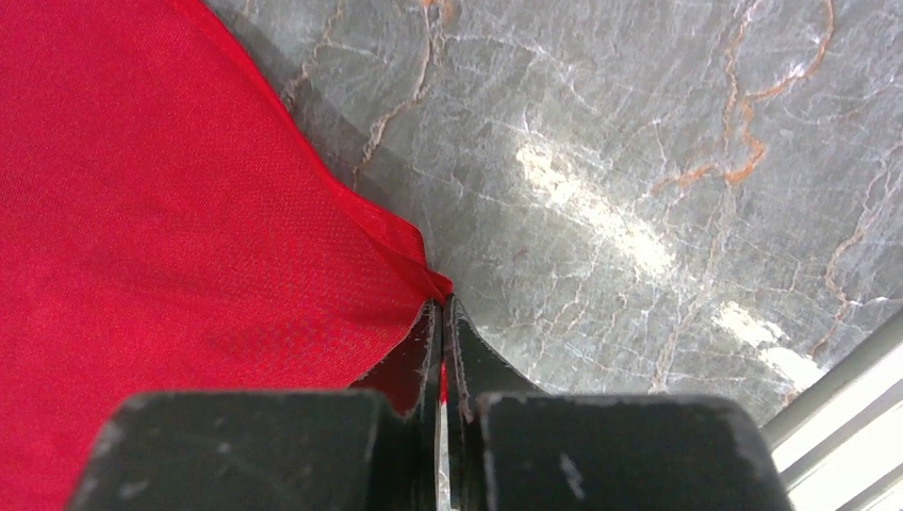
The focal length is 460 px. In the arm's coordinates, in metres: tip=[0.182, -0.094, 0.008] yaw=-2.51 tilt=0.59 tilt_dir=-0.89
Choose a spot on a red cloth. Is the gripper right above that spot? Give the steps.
Red cloth: pixel (204, 272)
Spot straight below the gripper: (444, 306)
Offset right in the image ≈ -0.077 m
Offset up in the image ≈ 0.012 m
Image right, in the arm's axes = (cos(yaw), sin(yaw)) = (cos(-2.51), sin(-2.51)) = (-0.807, -0.590)
Image up, in the arm's axes = (-sin(yaw), cos(yaw)) = (0.590, -0.807)
Move = offset right * image right + offset up * image up = -0.077 * (-0.807, -0.590) + 0.012 * (0.590, -0.807) = (0.069, 0.036) m
Goal = tip + move = (0.182, -0.094) + (0.069, 0.036) = (0.251, -0.058) m
Length of the move = sqrt(0.069^2 + 0.036^2) = 0.078 m
Lined up (within 0.02 m)? 0.078 >= 0.02, so no
